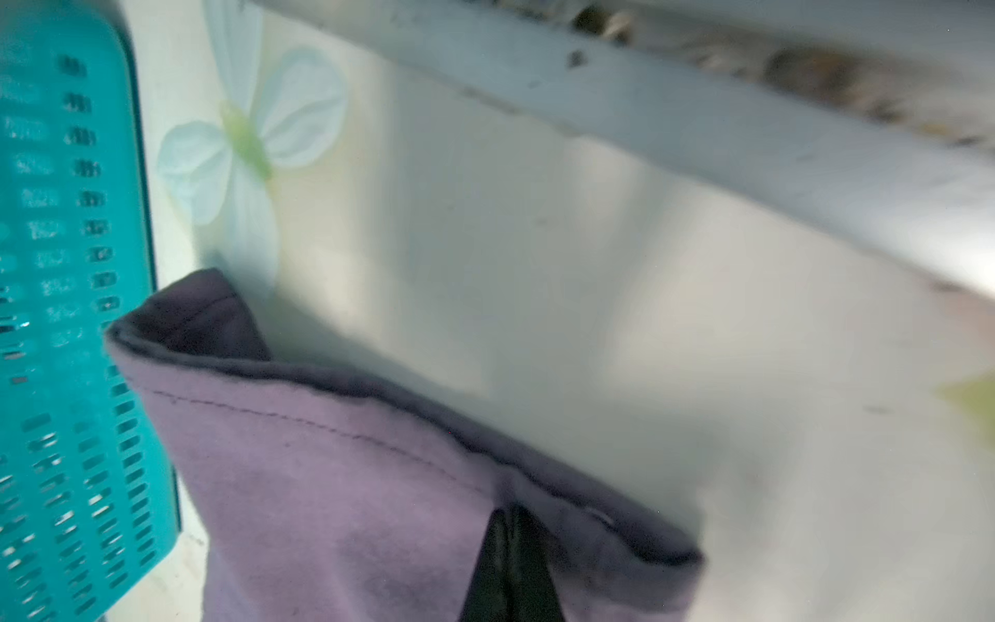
[request] Which side of the teal basket @ x=95, y=521 would you tap to send it toward the middle of the picture, left or right?
[reply] left
[request] Is the part of the fabric @ x=347, y=484 lost if only the right half of the frame is kept?
[reply] yes
[request] Which way should a virtual pan shift the view, right or left, so that the teal basket @ x=95, y=521 drifts toward the edge?
[reply] right
